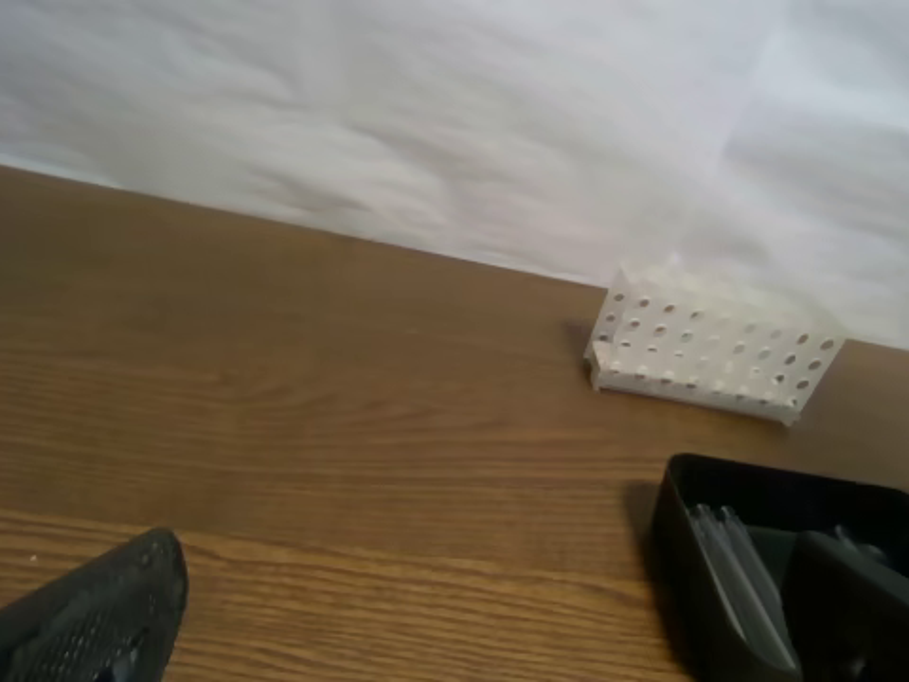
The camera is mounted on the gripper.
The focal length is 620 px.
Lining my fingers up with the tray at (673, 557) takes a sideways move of 0.098 metres to the right.
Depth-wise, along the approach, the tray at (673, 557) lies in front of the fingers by 0.175 metres.
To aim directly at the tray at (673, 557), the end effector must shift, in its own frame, down.
